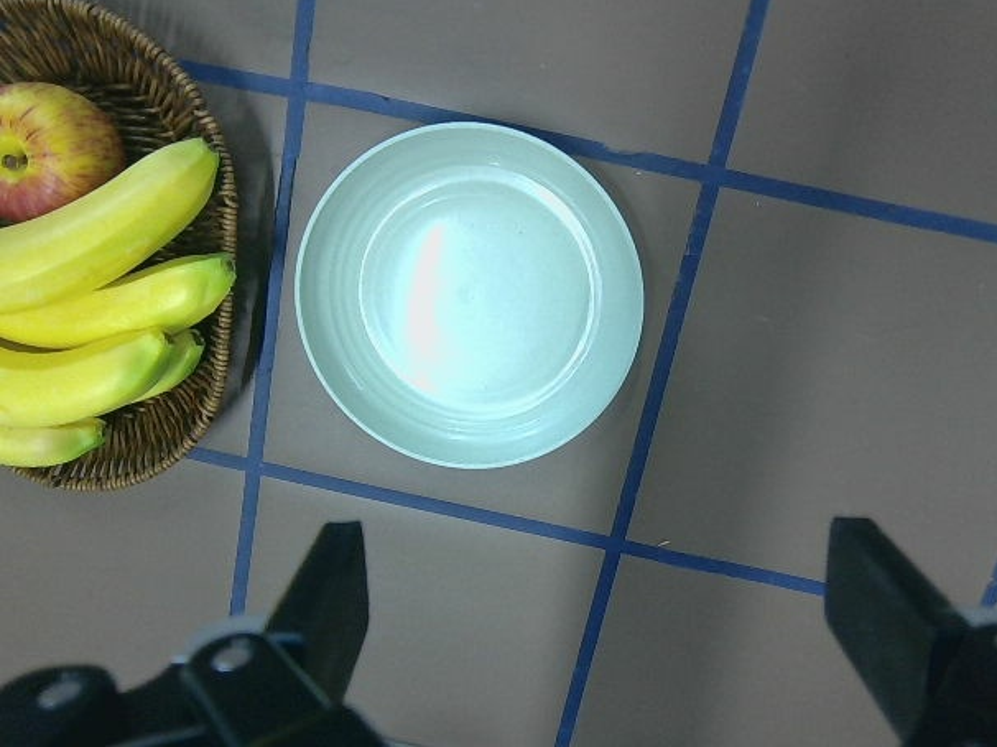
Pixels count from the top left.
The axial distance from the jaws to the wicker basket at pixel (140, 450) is 289 millimetres.
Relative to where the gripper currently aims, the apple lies 260 millimetres left and 90 millimetres up.
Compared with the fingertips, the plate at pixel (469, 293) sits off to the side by 59 millimetres left.
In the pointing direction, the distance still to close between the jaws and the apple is 238 millimetres.
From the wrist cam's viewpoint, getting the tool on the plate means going up.
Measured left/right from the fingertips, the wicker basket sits 259 millimetres left.
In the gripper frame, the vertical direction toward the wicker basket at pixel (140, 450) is down.
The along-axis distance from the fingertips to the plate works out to 296 millimetres.
